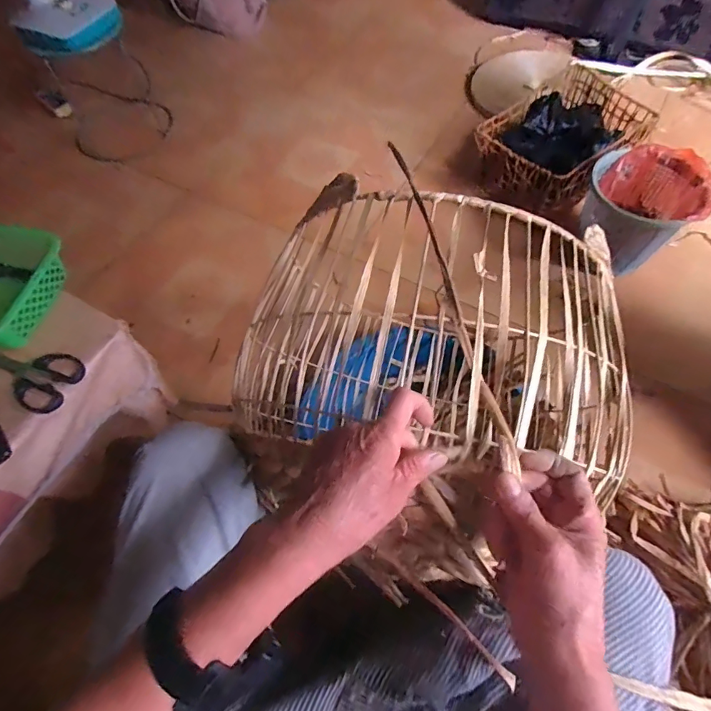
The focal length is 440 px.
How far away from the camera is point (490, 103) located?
1487 mm

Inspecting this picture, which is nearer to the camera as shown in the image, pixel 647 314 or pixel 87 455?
pixel 87 455

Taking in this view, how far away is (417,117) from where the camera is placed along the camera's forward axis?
4.793 feet

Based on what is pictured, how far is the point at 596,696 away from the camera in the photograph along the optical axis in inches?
10.83

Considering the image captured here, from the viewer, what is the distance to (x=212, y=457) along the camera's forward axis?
17.95 inches

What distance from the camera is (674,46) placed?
4.737 ft

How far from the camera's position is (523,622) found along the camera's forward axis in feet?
1.053

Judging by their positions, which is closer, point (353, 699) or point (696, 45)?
point (353, 699)

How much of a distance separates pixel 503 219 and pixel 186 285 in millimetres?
1055

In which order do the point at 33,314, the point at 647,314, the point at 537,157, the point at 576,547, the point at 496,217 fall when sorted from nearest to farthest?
the point at 576,547 < the point at 496,217 < the point at 33,314 < the point at 647,314 < the point at 537,157

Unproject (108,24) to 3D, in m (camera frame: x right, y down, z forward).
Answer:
(-0.702, -0.941, 1.246)

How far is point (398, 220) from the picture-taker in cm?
46.0

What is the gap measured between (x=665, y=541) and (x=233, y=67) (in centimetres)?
202.3

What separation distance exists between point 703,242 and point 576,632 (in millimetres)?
1189

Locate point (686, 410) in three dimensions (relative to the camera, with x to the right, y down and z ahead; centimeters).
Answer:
(71.3, 11.9, 94.5)

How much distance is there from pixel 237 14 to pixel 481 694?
86.46 inches

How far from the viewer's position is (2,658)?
60.4cm

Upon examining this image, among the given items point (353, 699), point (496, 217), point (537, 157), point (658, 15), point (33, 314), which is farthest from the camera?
point (658, 15)

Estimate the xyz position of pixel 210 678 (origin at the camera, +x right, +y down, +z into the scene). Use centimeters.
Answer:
(-9.2, 20.5, 27.8)

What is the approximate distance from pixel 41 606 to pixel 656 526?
100.5cm

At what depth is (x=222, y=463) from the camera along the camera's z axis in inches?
18.31

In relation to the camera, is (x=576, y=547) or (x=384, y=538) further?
(x=384, y=538)

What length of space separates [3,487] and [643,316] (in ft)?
4.269
